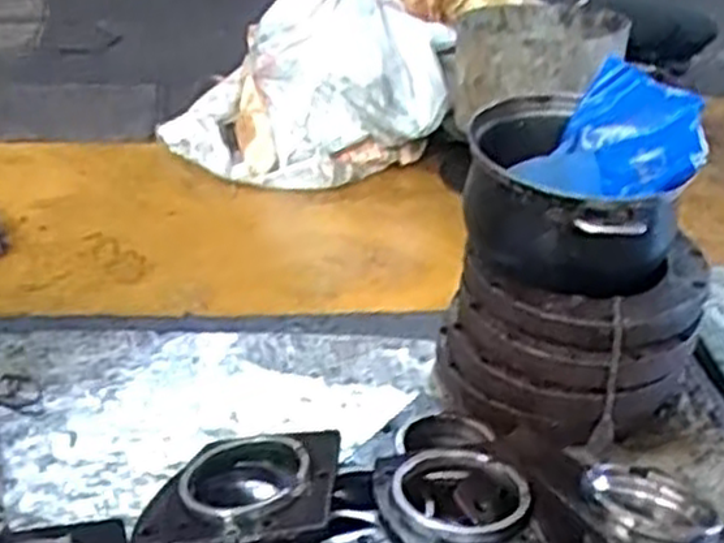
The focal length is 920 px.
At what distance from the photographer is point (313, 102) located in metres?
1.371

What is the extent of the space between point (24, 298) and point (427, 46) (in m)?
0.730

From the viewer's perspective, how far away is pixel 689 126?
90.5 cm

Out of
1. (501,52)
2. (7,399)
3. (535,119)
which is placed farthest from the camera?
(501,52)

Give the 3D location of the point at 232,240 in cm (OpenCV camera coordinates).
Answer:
(-17.0, -4.1, 120.8)

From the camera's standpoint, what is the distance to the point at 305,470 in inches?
30.74

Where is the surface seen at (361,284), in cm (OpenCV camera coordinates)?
(-0.1, 1.7, 120.8)

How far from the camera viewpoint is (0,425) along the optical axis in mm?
864

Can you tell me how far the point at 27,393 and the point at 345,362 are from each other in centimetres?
32.9

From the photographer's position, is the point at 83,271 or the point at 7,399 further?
the point at 83,271

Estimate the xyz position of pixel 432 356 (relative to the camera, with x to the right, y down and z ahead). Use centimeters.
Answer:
(7.9, 9.5, 103.5)

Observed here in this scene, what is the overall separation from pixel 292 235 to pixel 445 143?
14.70 inches

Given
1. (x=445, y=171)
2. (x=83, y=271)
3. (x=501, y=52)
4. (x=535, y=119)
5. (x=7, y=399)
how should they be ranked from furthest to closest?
(x=445, y=171) > (x=501, y=52) > (x=83, y=271) > (x=535, y=119) > (x=7, y=399)

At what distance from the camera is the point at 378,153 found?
143.1cm

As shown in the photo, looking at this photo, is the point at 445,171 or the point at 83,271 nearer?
the point at 83,271

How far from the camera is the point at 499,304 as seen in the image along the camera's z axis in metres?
0.909

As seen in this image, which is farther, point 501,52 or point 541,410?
point 501,52

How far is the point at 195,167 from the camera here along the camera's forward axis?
1.352m

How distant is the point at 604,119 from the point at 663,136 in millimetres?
78

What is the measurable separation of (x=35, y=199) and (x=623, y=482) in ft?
2.685

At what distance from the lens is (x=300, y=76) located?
1.382 m

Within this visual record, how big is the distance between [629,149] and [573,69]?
0.419 metres

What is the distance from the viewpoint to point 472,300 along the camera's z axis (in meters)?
0.934
